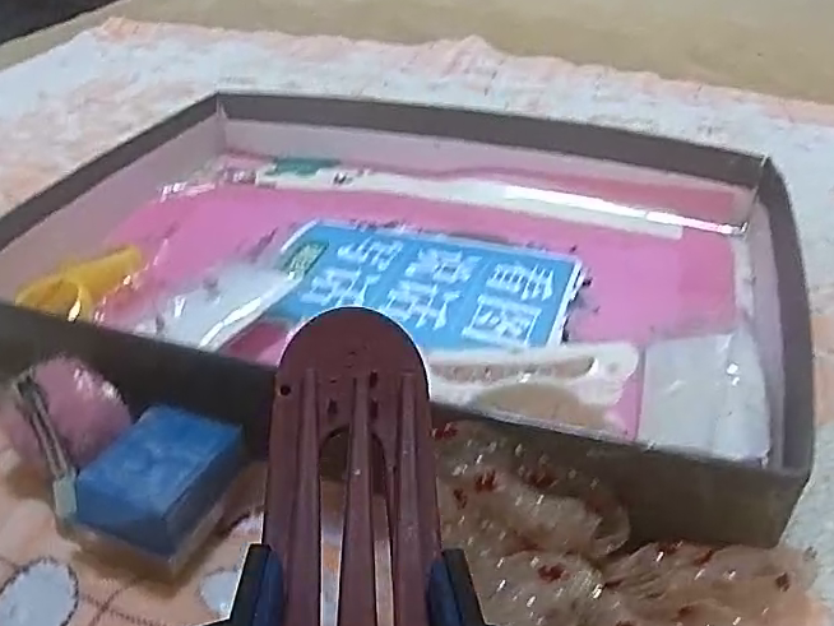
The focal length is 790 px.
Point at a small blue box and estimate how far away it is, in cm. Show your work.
Pixel: (160, 482)
Endpoints: (101, 455), (220, 503)
Apparent size = sqrt((220 - 101)^2 + (503 - 455)^2) = 128 px
Actual size: about 3.3 cm
Depth = focal length * actual size / apparent size = 790 * 3.3 / 128 = 20.4 cm
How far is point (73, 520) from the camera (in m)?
0.191
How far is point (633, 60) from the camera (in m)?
0.611
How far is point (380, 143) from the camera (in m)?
0.395
